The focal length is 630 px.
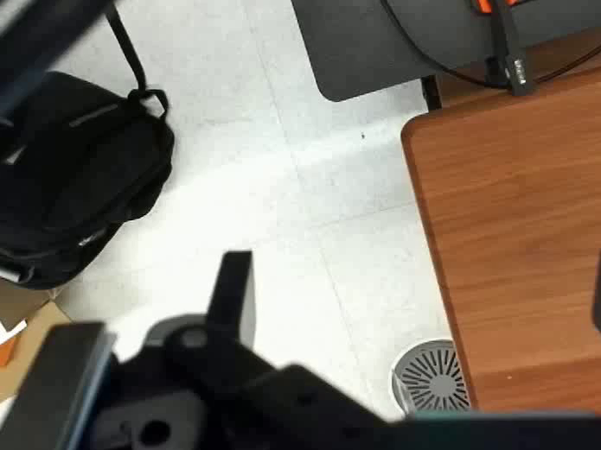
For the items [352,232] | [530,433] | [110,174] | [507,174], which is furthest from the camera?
[352,232]

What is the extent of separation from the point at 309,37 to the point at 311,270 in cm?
96.1

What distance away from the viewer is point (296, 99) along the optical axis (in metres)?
1.330

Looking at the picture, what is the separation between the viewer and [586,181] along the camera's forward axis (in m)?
0.514

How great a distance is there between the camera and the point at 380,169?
1.361m

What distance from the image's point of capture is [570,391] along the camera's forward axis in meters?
0.582

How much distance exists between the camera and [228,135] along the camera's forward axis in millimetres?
1378

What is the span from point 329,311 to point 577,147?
1.040 meters

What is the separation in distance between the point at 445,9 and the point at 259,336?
1142 mm

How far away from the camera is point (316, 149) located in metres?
1.363

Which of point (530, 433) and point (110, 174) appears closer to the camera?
point (530, 433)

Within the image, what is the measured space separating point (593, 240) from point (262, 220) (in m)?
0.967

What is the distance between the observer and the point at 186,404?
0.114 metres

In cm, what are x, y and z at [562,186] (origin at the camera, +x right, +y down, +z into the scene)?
(21.7, -3.2, 51.9)

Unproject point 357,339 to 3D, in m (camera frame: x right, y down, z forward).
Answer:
(0.136, 0.271, 1.514)

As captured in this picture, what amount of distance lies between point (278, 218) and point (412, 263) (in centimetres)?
32.0

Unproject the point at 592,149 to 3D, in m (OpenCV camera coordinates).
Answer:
(0.237, -0.061, 0.504)

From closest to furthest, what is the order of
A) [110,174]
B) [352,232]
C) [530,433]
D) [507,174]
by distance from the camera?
[530,433] < [507,174] < [110,174] < [352,232]

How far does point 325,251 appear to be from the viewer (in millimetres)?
1445

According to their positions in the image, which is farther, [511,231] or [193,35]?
[193,35]

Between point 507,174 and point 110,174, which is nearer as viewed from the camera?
point 507,174

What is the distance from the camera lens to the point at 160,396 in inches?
4.43

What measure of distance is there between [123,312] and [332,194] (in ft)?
1.987
